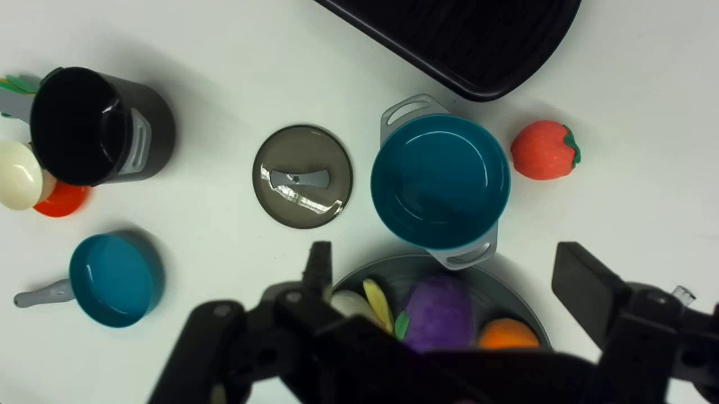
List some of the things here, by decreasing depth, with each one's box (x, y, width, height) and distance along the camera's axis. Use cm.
blue frying pan: [14, 233, 150, 95]; 49.6 cm
black pot: [30, 67, 146, 119]; 46.8 cm
yellow toy banana: [363, 279, 31, 55]; 41.3 cm
dark gray plate: [334, 254, 216, 94]; 41.2 cm
blue pot: [371, 94, 139, 176]; 40.6 cm
black tray: [316, 0, 265, 102]; 38.9 cm
orange toy fruit: [478, 318, 62, 32]; 38.7 cm
purple toy eggplant: [403, 276, 72, 76]; 36.7 cm
orange toy fruit: [511, 121, 70, 59]; 35.1 cm

